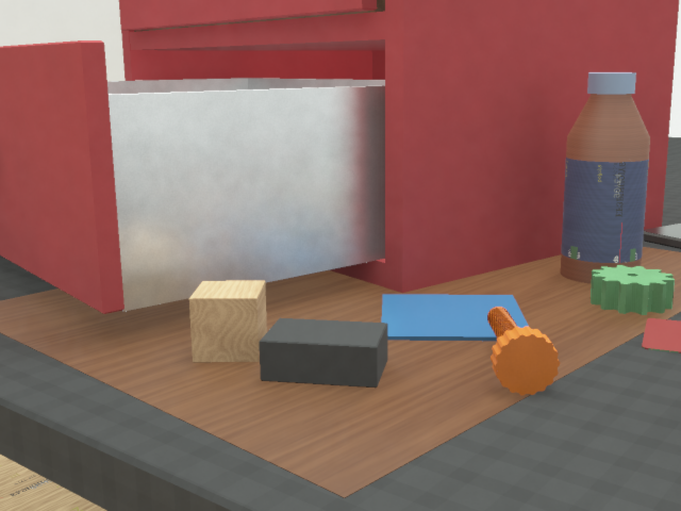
Determine whether the block located at (324, 352) or the bottle located at (604, 180) is closer to the camera.

block

Can you tell if the tile located at (445, 316) is closer to the camera than point (205, 17)?

Yes

Range to point (19, 146)? [mm] Digits only.

499

Looking at this photo, is point (375, 395) farther from the camera than point (277, 22)?

No

Tell me by how much point (239, 62) is farther from the camera than point (389, 299). [mm] Digits only.

361

Say how far the bottle located at (604, 180) is from the block located at (324, 352). [mm] Digits only.

252

From this vantage point, how far off is point (543, 232)? [mm] Digits only.

611

